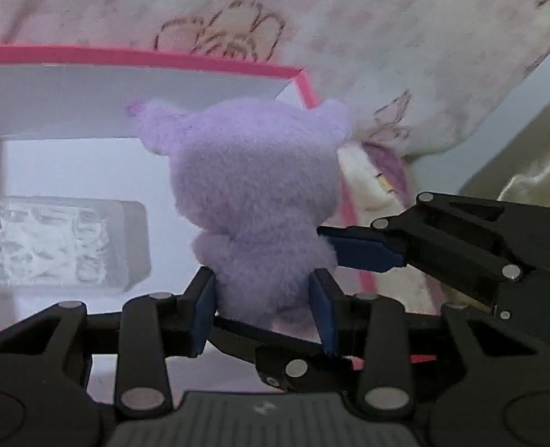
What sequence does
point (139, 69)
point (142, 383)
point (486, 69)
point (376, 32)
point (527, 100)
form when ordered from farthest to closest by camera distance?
point (527, 100), point (486, 69), point (376, 32), point (139, 69), point (142, 383)

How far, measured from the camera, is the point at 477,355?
0.07 m

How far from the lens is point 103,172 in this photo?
0.944ft

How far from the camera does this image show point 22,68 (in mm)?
186

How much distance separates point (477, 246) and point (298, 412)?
12.7cm

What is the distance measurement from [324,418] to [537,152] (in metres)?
0.62

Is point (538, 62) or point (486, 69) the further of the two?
point (538, 62)

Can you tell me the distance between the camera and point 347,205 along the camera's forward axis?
26.2cm

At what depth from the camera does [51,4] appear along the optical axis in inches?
7.00

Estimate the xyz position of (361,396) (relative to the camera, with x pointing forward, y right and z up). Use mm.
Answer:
(63, 14, -29)

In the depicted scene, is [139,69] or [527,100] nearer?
[139,69]

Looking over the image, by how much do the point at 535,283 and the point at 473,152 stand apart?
770mm

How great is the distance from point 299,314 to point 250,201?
47mm

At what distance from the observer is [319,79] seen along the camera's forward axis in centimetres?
31.8

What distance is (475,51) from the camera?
34.0 centimetres

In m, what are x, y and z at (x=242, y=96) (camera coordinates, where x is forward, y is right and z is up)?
(0.289, -0.023, 0.091)

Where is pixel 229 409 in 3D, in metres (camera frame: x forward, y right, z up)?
(0.058, -0.007, -0.028)

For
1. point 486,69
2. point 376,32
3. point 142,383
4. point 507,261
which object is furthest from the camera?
point 486,69

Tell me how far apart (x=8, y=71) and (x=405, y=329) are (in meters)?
0.23

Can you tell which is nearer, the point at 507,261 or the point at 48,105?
the point at 507,261

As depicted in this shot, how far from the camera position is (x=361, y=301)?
11.0 centimetres

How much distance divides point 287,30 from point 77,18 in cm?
14.5

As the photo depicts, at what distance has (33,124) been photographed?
243mm
